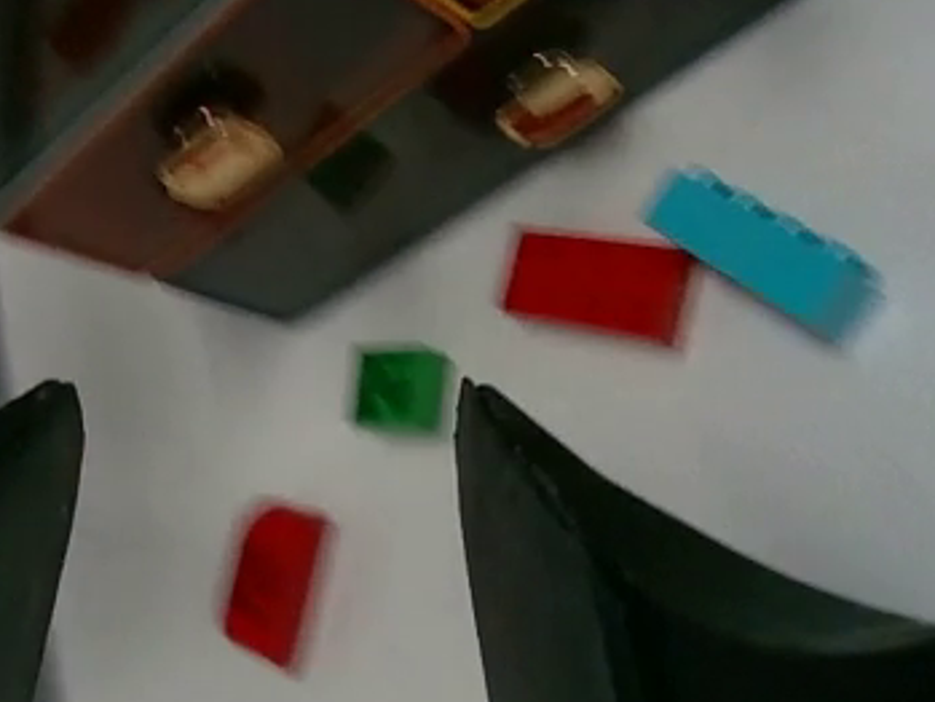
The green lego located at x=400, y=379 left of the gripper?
no
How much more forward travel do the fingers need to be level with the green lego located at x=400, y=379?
It's 14.2 cm.
